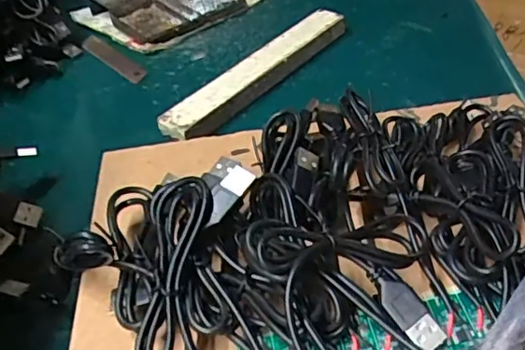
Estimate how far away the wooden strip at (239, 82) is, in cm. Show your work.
Opposite edges: (167, 136), (344, 17)
Physical size ~ 16.9 cm
Apparent size = sqrt((344 - 167)**2 + (136 - 17)**2) = 213 px
Focal length ~ 570 px
Depth = focal length * physical size / apparent size = 570 * 16.9 / 213 = 45.2 cm
